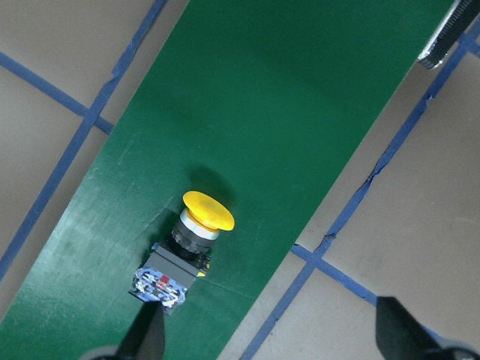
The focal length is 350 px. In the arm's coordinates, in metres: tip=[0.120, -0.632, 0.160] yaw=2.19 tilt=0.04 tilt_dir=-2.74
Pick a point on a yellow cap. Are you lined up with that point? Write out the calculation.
Yellow cap: pixel (212, 215)
Spot straight below the gripper: (257, 251)
Offset right in the picture ≈ -0.030 m
Offset up in the picture ≈ 0.030 m
Picture right, in the arm's axes = (cos(yaw), sin(yaw)) = (cos(2.19), sin(2.19)) = (-0.580, 0.814)
Picture up, in the arm's axes = (-sin(yaw), cos(yaw)) = (-0.814, -0.580)
Move = offset right · picture right + offset up · picture up = -0.030 · (-0.580, 0.814) + 0.030 · (-0.814, -0.580) = (-0.007, -0.042) m
New position = tip + move = (0.120, -0.632) + (-0.007, -0.042) = (0.113, -0.674) m
Distance to move = √((-0.007)² + (-0.042)²) = 0.043 m
Lined up (within 0.02 m)? 0.043 ≥ 0.02, so no
